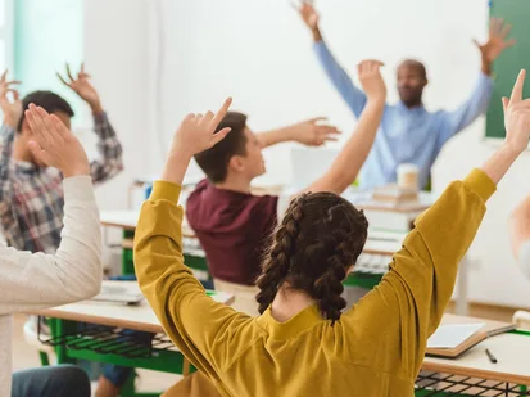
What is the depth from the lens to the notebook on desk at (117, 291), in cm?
293.2
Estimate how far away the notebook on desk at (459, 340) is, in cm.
248.6
